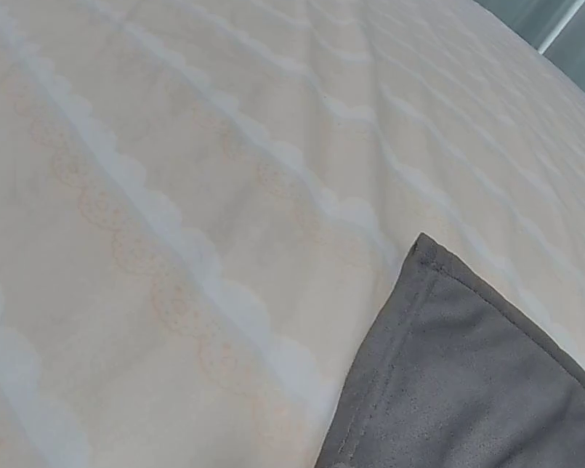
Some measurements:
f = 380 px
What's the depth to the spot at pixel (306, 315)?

148 millimetres

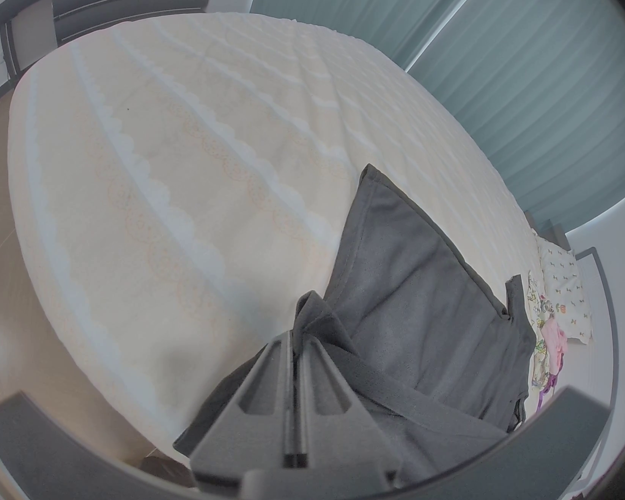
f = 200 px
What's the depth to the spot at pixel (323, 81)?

250 millimetres

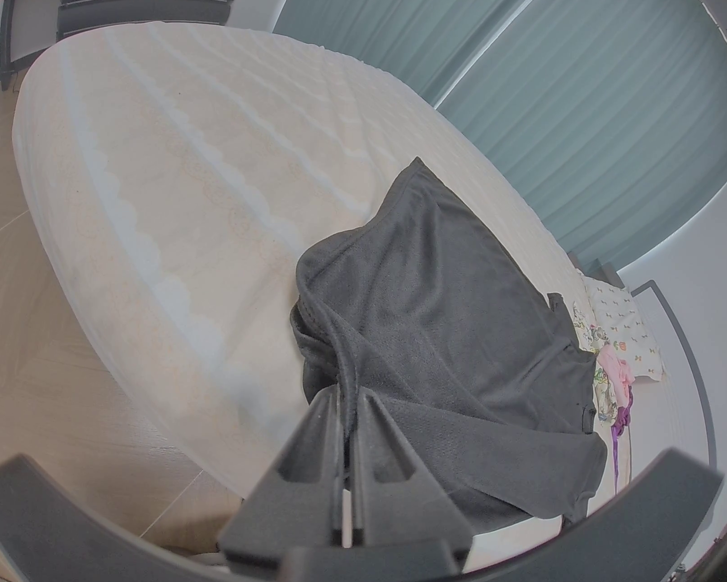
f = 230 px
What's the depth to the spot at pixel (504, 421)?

172 millimetres

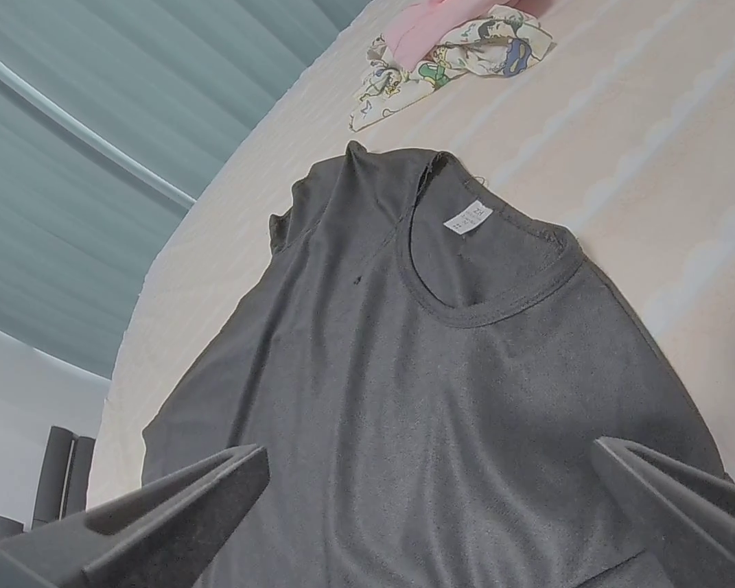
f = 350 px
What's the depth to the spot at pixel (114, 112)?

1308 millimetres

